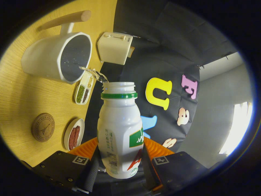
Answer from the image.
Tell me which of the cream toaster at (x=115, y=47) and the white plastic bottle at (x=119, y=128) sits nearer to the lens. white plastic bottle
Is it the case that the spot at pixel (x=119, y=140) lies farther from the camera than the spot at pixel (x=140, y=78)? No.
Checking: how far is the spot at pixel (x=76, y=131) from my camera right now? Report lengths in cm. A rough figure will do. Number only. 37
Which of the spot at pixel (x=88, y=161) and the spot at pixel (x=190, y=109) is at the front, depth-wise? spot at pixel (x=88, y=161)
